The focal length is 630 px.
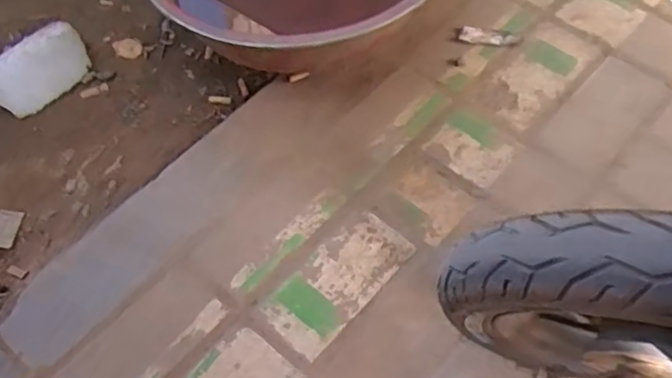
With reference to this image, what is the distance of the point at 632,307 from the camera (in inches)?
14.18

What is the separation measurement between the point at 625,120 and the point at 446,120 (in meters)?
0.222

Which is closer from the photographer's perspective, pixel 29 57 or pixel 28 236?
pixel 28 236

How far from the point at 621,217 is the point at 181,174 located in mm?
522

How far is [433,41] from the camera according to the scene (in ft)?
2.857

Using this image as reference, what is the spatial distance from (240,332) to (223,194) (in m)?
0.173

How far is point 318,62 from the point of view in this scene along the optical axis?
2.474ft

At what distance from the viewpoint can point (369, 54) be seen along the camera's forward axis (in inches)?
33.48

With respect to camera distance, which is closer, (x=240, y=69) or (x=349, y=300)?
(x=349, y=300)

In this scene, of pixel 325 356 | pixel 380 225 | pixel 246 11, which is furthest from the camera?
pixel 246 11

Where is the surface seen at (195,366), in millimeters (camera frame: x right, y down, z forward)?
(-147, 184, 634)

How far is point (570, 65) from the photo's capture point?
86.5cm

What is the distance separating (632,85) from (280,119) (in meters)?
0.455

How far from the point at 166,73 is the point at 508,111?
1.499 feet

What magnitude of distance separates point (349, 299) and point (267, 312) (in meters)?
0.090

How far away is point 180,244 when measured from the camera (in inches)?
27.63

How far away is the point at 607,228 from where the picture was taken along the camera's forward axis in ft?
1.241

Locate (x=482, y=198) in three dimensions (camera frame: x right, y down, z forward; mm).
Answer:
(169, 12, 758)

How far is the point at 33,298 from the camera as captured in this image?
2.210 feet

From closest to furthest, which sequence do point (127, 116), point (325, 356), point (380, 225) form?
point (325, 356) < point (380, 225) < point (127, 116)

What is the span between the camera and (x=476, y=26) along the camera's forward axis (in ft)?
2.916

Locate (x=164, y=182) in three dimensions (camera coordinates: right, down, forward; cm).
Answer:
(-21.0, -0.8, 75.8)

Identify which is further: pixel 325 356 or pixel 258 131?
pixel 258 131
